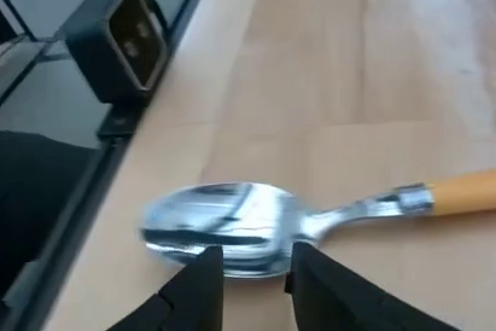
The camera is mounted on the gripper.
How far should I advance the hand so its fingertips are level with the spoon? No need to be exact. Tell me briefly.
Something like 2 centimetres.

